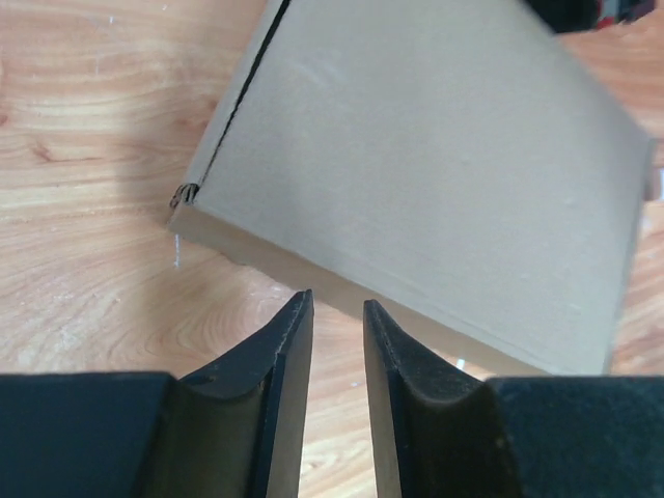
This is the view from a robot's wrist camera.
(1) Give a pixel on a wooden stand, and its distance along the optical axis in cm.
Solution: I can't spot any wooden stand.
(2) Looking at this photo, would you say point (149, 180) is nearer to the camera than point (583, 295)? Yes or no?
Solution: yes
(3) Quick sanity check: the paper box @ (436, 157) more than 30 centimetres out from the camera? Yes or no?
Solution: no
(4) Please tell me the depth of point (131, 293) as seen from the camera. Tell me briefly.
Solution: The depth at point (131, 293) is 18.5 centimetres.
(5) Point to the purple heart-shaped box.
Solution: I'd need a view that shows the purple heart-shaped box, and this one doesn't.
